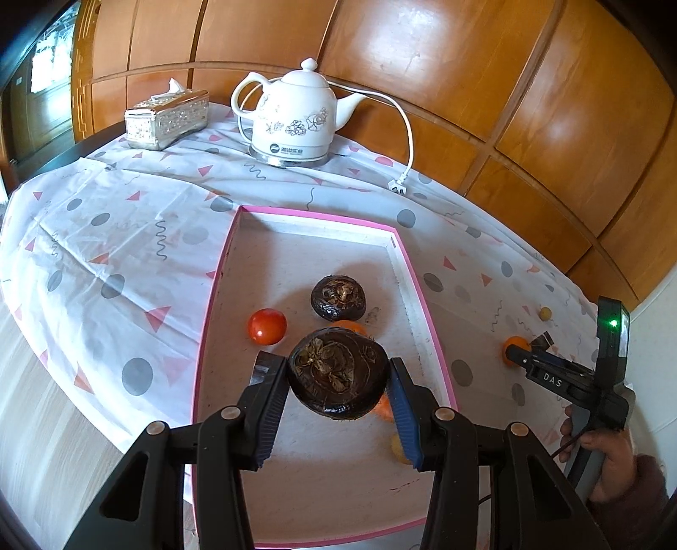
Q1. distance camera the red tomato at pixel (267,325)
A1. 18.7 centimetres.

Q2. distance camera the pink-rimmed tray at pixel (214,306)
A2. 19.1 centimetres.

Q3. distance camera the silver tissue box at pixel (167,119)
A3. 33.4 centimetres.

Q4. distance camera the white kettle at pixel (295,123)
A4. 34.2 centimetres.

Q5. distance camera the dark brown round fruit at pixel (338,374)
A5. 10.4 centimetres.

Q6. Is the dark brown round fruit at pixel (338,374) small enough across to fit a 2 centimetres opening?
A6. Nope.

